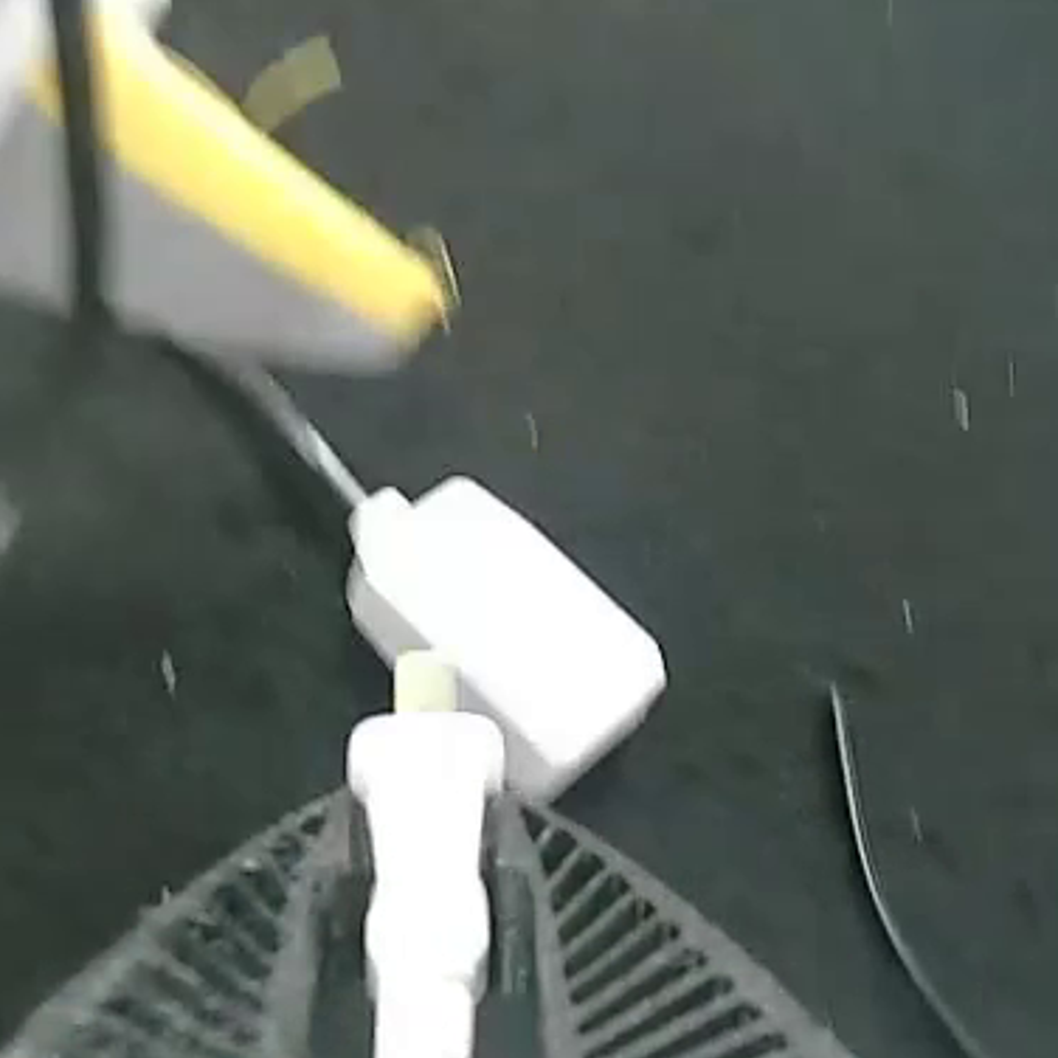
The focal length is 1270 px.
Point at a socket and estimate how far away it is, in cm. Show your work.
Pixel: (519, 631)
Edge pixels: (368, 496), (614, 747)
Size in the image = sqrt((614 - 368)**2 + (747 - 496)**2) = 351 px
Real size ~ 5.8 cm
Distance from the camera = focal length * real size / size in the image = 1270 * 5.8 / 351 = 21.0 cm
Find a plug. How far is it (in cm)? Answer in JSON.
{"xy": [423, 896], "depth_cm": 11.7}
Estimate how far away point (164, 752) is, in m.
0.20
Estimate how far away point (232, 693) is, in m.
0.20
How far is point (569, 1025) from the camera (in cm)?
9.6
